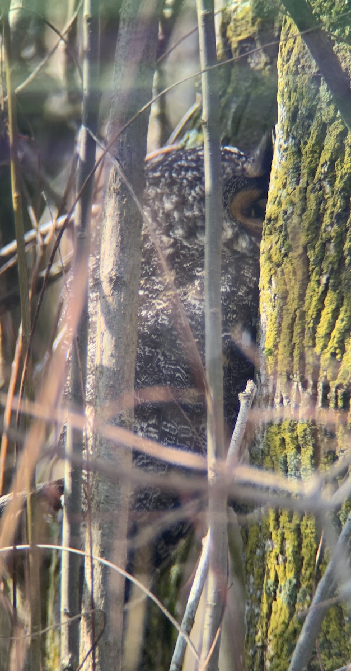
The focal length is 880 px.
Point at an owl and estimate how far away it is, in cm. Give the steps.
Position in the image: (166, 316)
Edge pixels: (156, 565), (223, 149)
Size in pixels = sqrt((223 - 156)^2 + (565 - 149)^2) = 421 px
True size ≈ 32.0 cm
Depth = focal length * true size / size in pixels = 880 * 32.0 / 421 = 66.9 cm
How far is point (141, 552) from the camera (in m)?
0.609
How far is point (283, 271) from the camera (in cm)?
55.3
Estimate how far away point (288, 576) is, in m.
0.527
